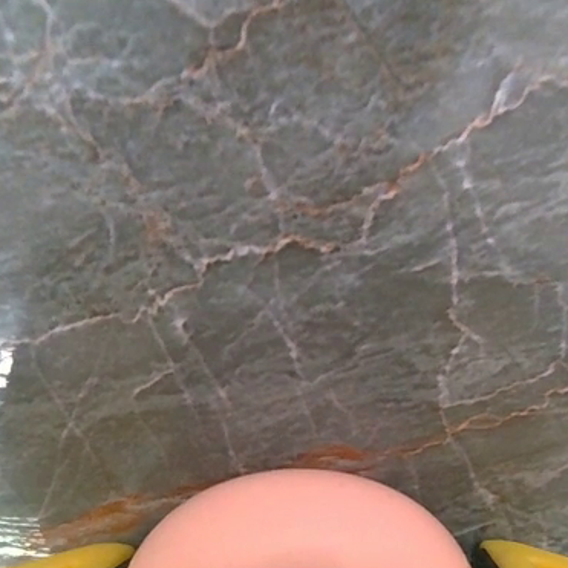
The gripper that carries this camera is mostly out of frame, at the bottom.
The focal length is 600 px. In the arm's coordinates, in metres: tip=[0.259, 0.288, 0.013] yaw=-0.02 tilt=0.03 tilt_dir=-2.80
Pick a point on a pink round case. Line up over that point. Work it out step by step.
Pink round case: pixel (296, 553)
Spot straight below the gripper: (304, 566)
Error right in the image: about 0.000 m
Error up in the image: about 0.017 m
Image right, in the arm's axes = (cos(yaw), sin(yaw)) = (cos(-0.02), sin(-0.02)) = (1.000, -0.020)
Image up, in the arm's axes = (-sin(yaw), cos(yaw)) = (0.020, 1.000)
Move = error right * image right + error up * image up = 0.000 * (1.000, -0.020) + 0.017 * (0.020, 1.000) = (0.000, 0.017) m
New position = tip + move = (0.259, 0.288) + (0.000, 0.017) = (0.259, 0.305) m
Length of the move = sqrt(0.000^2 + 0.017^2) = 0.017 m
Lined up before moving (within 0.02 m)? 0.017 < 0.02, so yes
